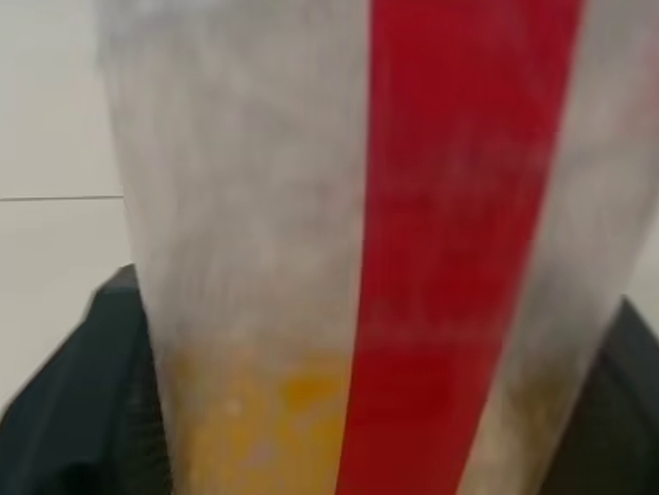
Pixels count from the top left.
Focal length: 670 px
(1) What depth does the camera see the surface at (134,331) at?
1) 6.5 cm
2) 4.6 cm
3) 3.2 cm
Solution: 1
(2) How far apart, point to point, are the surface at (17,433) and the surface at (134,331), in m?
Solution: 0.014 m
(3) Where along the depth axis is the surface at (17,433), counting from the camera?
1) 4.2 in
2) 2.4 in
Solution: 2
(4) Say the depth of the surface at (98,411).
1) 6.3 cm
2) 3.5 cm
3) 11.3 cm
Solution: 1
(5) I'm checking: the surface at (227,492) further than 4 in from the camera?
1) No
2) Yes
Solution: 1
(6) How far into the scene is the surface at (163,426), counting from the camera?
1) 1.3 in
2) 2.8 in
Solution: 2
